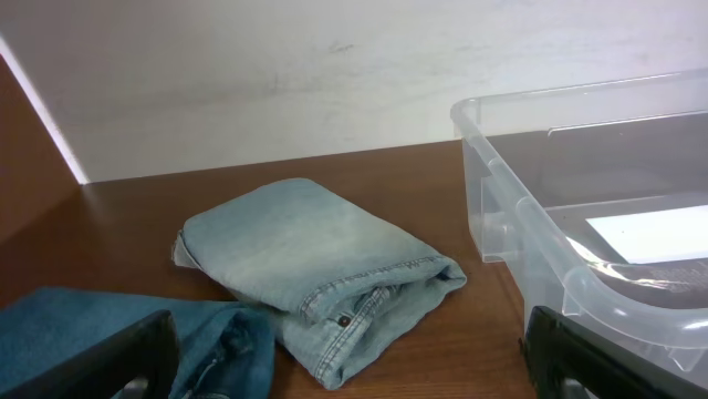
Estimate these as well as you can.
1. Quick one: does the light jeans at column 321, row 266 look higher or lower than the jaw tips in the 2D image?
higher
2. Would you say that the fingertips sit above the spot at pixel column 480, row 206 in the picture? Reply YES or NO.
NO
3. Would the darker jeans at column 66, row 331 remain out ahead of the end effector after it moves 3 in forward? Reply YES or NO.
YES
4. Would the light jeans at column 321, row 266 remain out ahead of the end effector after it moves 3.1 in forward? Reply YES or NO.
YES
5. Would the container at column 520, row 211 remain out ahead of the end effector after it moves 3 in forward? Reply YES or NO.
YES
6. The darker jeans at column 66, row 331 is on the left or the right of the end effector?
left
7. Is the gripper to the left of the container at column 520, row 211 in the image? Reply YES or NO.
YES
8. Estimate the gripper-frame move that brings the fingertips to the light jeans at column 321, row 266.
left 2.8 cm, down 11.1 cm, forward 17.8 cm
